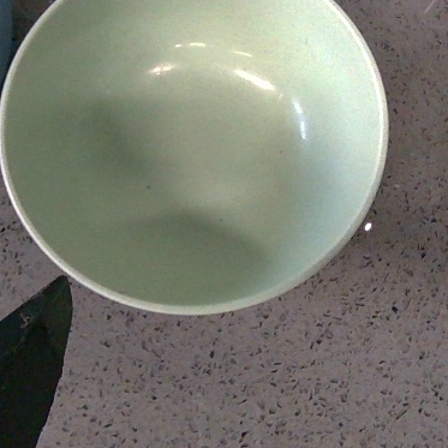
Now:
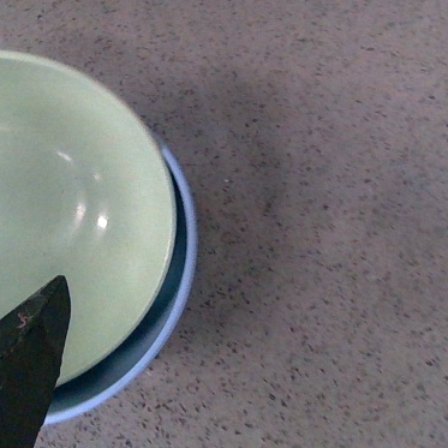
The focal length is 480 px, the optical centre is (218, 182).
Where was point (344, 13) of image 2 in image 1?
out of view
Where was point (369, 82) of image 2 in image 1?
out of view
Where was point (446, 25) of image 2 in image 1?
out of view
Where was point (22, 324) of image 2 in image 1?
on the gripper
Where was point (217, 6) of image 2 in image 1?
out of view
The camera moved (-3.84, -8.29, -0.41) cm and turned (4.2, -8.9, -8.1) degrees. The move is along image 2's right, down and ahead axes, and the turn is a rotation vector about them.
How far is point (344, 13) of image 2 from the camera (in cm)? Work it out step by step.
Match in image 1: out of view, so can't triangulate
Depth by eye ≈ 28.3 cm
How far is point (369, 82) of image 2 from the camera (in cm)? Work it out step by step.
Match in image 1: out of view, so can't triangulate
Depth by eye ≈ 26.7 cm
